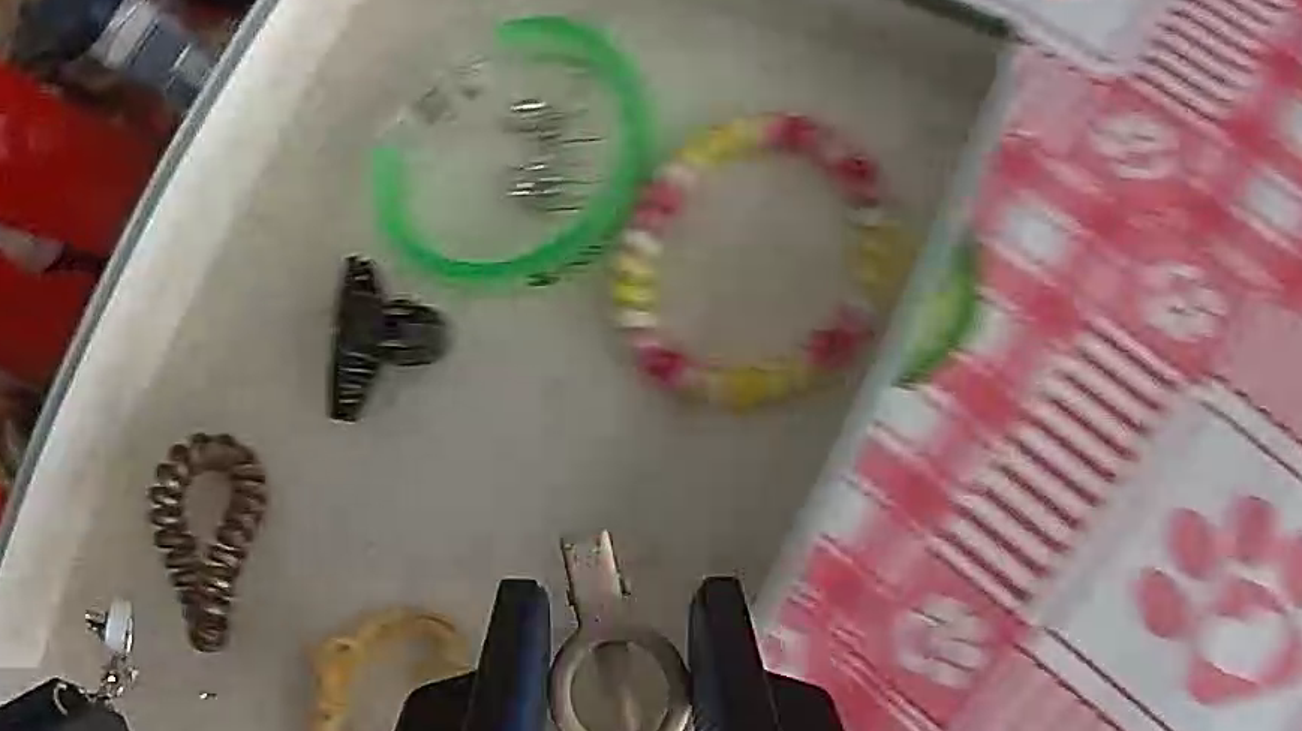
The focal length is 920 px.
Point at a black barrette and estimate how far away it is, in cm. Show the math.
Location: (382, 327)
Edges: (334, 337), (447, 347)
Size in pixels = √((447 − 334)² + (347 − 337)²) = 113 px
Actual size ≈ 3.0 cm
Depth = focal length × actual size / size in pixels = 920 × 3.0 / 113 = 24.4 cm
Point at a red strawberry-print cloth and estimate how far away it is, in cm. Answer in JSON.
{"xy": [1215, 496], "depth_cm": 16.7}
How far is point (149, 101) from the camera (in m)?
0.56
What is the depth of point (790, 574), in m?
0.17
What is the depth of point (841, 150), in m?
0.21
